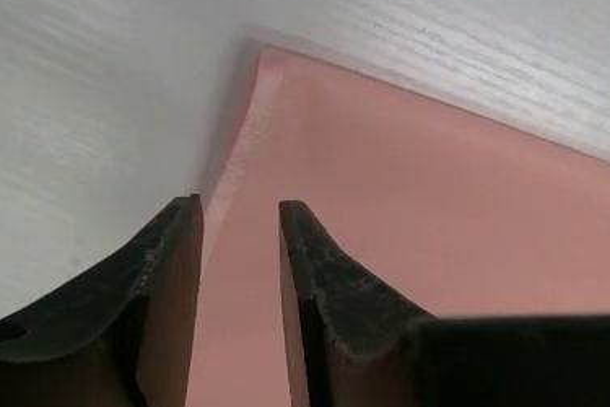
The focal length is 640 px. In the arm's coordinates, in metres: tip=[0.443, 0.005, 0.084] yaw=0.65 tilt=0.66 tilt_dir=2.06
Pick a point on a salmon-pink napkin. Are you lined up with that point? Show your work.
Salmon-pink napkin: pixel (480, 217)
Where the gripper would land if it went straight down: (221, 143)
Error right in the image ≈ 0.094 m
Error up in the image ≈ -0.031 m
Image right, in the arm's axes = (cos(yaw), sin(yaw)) = (cos(0.65), sin(0.65)) = (0.796, 0.605)
Image up, in the arm's axes = (-sin(yaw), cos(yaw)) = (-0.605, 0.796)
Move = error right × image right + error up × image up = 0.094 × (0.796, 0.605) + (-0.031) × (-0.605, 0.796) = (0.094, 0.032) m
New position = tip + move = (0.443, 0.005) + (0.094, 0.032) = (0.537, 0.037) m
Length of the move = √(0.094² + 0.032²) = 0.099 m
Lined up (within 0.02 m)? 0.099 ≥ 0.02, so no
